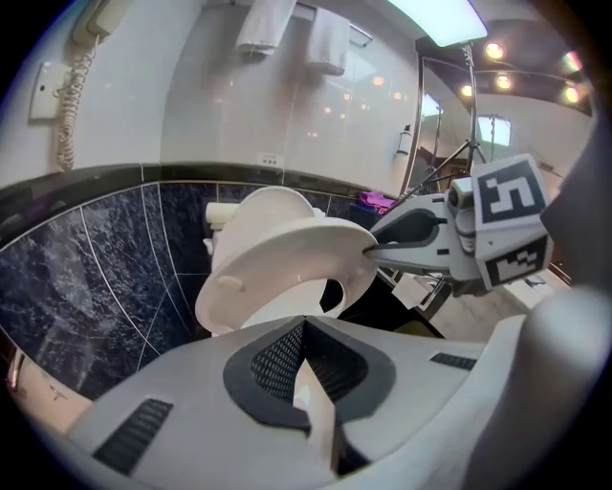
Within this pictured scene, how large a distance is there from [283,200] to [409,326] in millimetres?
899

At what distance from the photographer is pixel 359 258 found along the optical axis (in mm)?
189

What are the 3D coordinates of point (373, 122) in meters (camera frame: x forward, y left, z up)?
(0.518, -0.328, 0.559)

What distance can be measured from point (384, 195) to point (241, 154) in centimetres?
73.6

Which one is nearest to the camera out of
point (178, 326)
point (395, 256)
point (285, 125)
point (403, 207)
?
point (395, 256)

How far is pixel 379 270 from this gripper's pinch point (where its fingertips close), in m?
0.524

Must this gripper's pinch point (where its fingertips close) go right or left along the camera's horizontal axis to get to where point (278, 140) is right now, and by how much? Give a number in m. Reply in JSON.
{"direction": "left", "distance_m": 0.095}

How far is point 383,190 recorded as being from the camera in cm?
71.1

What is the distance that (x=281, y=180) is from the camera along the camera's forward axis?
525 millimetres

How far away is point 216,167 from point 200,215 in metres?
0.190

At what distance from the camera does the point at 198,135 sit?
356 millimetres

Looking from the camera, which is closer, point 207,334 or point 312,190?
point 312,190

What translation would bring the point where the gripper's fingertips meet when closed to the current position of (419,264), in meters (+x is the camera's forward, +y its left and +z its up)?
(0.010, -0.108, 0.032)

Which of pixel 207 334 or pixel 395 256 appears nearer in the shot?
pixel 395 256

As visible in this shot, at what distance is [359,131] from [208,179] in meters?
0.646

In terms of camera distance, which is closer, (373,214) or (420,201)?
(420,201)

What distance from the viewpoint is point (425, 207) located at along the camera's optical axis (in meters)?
0.136

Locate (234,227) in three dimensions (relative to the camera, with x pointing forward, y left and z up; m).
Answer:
(0.349, 0.175, 0.040)

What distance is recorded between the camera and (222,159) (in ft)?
1.389

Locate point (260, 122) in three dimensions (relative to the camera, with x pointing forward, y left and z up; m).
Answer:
(0.406, 0.147, 0.421)

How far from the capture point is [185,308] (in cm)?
59.7

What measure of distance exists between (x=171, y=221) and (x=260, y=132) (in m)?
0.474

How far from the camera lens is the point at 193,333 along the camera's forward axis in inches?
24.83

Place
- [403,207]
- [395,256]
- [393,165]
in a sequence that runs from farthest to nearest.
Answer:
[393,165], [403,207], [395,256]

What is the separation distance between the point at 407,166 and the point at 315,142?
60.5 centimetres

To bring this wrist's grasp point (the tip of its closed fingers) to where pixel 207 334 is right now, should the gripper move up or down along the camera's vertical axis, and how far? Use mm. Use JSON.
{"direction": "down", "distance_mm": 509}

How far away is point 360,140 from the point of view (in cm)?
54.3
